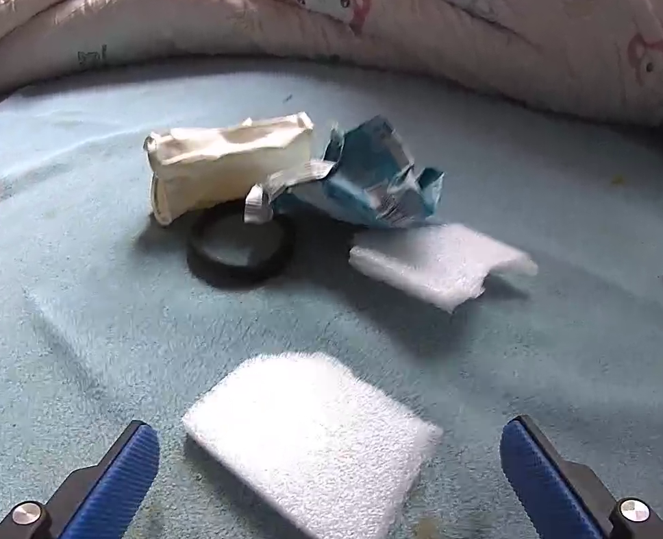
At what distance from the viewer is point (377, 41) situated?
39.5 centimetres

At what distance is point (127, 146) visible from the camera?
0.275m

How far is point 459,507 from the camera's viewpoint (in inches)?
4.42

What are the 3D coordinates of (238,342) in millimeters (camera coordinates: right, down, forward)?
(-35, 27, 155)

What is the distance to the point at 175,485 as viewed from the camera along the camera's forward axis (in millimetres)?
113

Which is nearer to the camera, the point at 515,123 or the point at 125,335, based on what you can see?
the point at 125,335

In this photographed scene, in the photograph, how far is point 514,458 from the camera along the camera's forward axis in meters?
0.097

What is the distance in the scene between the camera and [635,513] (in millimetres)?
56

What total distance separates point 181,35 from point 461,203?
0.377 meters

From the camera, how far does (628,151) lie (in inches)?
13.73

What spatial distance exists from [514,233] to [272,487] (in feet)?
0.594

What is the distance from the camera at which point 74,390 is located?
0.133 meters

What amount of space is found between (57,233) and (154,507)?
0.166 m

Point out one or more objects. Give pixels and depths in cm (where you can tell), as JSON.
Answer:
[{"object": "black ring", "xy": [239, 253]}, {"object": "cream crumpled wrapper", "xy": [223, 157], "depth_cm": 19.1}, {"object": "light blue bed sheet", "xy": [52, 164], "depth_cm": 25.9}]

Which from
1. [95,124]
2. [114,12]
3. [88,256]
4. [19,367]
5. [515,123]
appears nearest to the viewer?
[19,367]

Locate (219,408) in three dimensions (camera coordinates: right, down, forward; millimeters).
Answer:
(-37, 45, 129)

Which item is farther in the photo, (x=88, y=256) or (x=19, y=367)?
(x=88, y=256)

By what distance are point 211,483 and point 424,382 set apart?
82 mm
